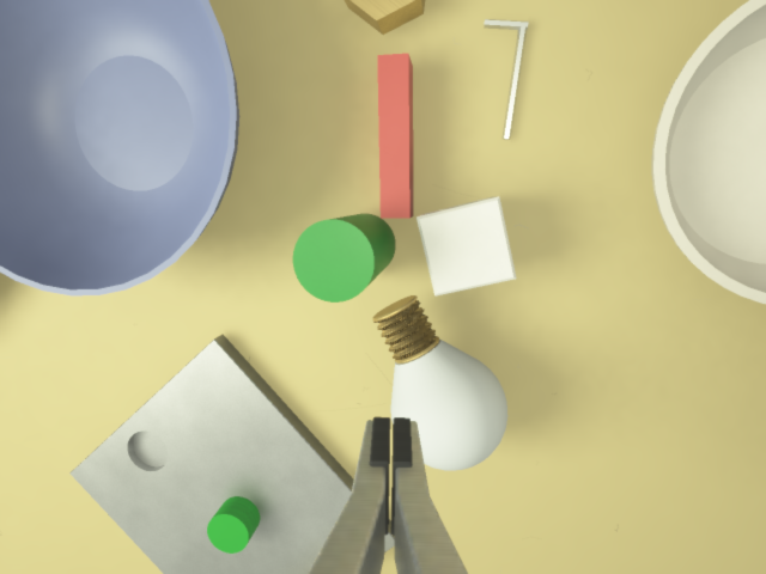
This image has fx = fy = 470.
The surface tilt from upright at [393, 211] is 90 degrees.
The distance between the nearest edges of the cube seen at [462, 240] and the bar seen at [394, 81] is 0.4cm.
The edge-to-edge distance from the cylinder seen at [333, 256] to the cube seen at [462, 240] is 1.7cm.
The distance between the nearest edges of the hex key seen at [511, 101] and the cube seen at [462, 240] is 2.9cm.
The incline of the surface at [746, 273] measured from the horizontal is 61 degrees.
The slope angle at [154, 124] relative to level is 0 degrees.
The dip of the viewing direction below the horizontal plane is 76 degrees.
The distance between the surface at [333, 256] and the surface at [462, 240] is 6.2cm.
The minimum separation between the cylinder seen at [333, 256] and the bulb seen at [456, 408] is 1.7cm.
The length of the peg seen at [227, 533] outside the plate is 1.7cm.
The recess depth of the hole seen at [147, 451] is 0.5cm.
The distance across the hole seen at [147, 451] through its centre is 2.8cm.
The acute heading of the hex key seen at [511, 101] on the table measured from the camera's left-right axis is 84 degrees.
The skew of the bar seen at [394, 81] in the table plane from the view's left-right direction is 89 degrees.
